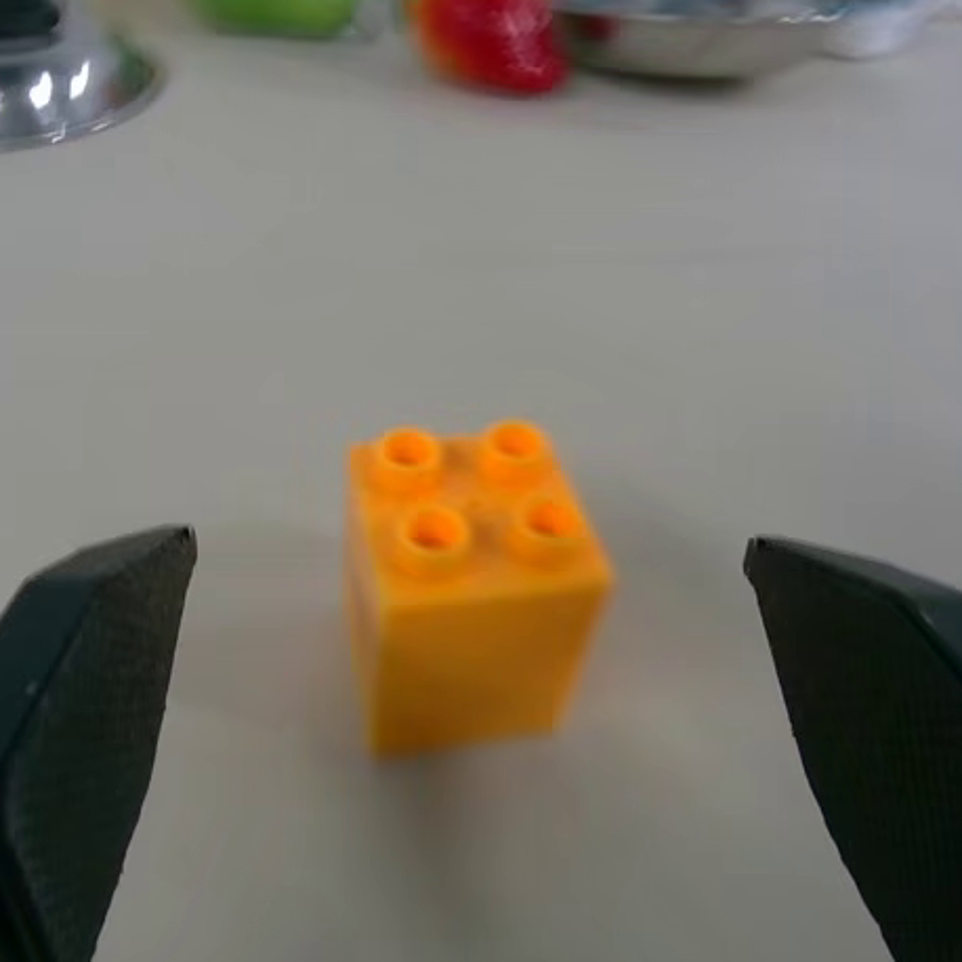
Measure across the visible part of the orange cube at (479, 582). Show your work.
Actual size ~ 4.9 cm
Endpoints: (465, 436), (494, 737)
Size in pixels = sqrt((494 - 465)**2 + (737 - 436)**2) = 302 px
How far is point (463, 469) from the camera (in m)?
0.131
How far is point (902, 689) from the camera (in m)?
0.073
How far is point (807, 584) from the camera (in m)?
0.088
